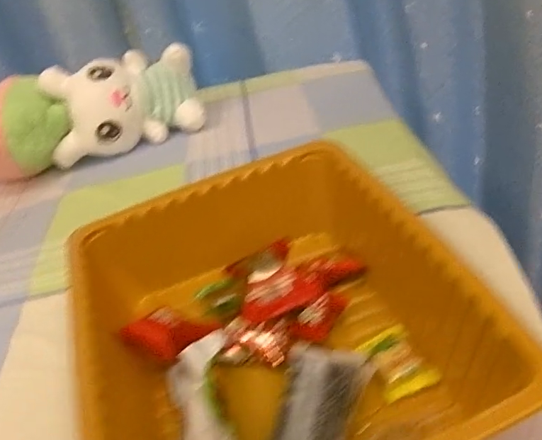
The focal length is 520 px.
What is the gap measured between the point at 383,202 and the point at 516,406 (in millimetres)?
165

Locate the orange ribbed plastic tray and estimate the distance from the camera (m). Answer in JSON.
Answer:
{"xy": [110, 392], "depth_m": 0.256}

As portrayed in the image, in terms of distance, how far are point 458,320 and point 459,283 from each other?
0.020 metres

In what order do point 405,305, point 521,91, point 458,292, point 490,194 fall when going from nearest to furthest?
1. point 458,292
2. point 405,305
3. point 521,91
4. point 490,194

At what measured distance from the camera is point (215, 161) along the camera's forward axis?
1.824ft

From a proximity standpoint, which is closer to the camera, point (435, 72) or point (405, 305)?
point (405, 305)

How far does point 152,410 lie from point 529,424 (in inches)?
8.58

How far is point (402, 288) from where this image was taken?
0.314m

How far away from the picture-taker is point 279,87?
2.300ft

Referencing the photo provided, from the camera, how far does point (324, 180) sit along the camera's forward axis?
0.402 metres

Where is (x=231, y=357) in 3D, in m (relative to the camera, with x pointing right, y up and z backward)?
(-0.023, -0.081, -0.308)

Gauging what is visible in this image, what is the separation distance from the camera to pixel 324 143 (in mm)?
405

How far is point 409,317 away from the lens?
1.015 feet

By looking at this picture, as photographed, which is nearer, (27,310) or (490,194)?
(27,310)

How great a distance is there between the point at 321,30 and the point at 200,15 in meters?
0.192

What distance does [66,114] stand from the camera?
60.0cm

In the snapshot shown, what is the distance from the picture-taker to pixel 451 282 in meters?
0.265

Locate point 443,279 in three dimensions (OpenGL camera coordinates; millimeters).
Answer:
(92, -28, -273)
